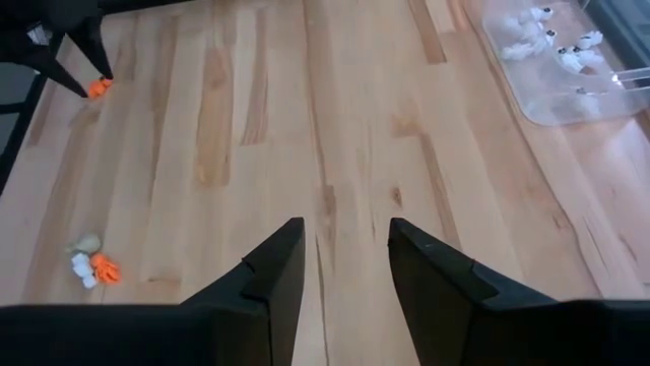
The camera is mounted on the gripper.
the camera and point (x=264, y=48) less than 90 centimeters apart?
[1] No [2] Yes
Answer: 2
